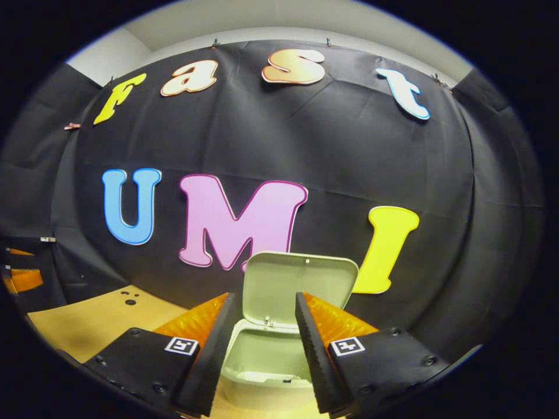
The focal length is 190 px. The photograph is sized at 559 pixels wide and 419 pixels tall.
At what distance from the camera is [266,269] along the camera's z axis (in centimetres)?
28.4

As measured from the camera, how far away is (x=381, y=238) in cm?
42.8

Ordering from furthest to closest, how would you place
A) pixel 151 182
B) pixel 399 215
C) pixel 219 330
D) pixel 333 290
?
pixel 151 182, pixel 399 215, pixel 333 290, pixel 219 330

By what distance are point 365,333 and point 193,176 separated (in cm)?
52.1

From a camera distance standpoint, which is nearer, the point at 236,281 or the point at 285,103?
the point at 285,103

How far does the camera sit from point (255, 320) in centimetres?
30.0

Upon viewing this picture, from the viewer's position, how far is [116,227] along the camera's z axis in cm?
48.8

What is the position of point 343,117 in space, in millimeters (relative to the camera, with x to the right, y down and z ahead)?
(177, -279, 424)

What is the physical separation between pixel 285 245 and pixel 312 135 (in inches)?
12.73

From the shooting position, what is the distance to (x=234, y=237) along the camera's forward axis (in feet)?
1.565

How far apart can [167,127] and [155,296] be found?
0.787m

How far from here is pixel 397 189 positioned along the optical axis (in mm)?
417

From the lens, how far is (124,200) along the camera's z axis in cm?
48.1

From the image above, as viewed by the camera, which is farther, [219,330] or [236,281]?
[236,281]

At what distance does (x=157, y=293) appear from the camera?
598mm

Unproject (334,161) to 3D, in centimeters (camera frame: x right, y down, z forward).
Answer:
(13.7, -13.4, 43.3)

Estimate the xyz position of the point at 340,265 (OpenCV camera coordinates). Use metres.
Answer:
(0.099, 0.100, 0.273)

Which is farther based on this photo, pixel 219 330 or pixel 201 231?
pixel 201 231

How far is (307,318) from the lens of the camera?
0.325 feet

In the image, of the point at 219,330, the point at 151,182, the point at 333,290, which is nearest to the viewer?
the point at 219,330

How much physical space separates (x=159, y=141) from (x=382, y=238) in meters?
0.729

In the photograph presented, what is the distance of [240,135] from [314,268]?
1.323 feet

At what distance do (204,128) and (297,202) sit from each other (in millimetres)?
355
